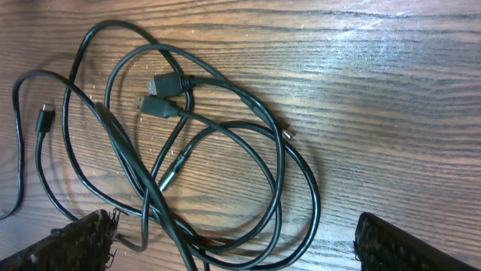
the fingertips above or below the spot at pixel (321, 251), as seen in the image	above
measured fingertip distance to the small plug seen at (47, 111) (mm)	250
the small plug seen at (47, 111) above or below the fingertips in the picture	above
